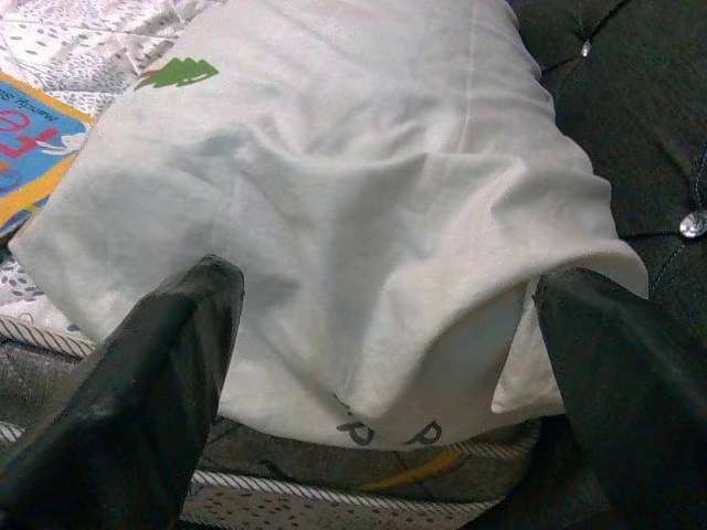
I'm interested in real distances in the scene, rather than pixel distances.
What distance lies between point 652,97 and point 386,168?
24.6 cm

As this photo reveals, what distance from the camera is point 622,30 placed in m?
0.39

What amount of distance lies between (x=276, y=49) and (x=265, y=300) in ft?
0.49

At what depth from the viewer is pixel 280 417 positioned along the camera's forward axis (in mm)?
246

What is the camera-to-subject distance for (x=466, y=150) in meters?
0.23

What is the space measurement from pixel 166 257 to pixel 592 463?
0.686ft

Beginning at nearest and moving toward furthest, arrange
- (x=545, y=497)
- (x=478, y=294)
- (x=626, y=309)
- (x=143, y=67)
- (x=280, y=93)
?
1. (x=626, y=309)
2. (x=478, y=294)
3. (x=280, y=93)
4. (x=545, y=497)
5. (x=143, y=67)

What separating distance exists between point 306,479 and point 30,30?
1.545 ft

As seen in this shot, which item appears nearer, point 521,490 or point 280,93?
point 280,93

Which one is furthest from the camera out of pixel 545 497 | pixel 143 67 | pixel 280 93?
pixel 143 67

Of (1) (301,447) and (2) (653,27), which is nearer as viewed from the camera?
(1) (301,447)

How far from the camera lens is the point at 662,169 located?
0.30 metres

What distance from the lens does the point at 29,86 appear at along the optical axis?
0.37 meters

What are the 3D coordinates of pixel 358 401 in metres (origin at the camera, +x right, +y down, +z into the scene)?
(0.002, 0.070, 0.224)

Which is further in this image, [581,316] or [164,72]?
[164,72]

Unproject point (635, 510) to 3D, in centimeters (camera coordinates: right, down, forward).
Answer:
(4.4, 3.9, 7.0)

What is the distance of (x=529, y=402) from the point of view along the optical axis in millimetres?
216

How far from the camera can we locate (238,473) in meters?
0.29

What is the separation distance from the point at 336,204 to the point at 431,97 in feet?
0.30

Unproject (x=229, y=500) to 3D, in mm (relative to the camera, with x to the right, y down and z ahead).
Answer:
(-88, 169, 315)

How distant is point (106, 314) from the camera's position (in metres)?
0.24

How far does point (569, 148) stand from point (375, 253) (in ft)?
0.54

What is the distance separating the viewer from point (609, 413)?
7.5 cm
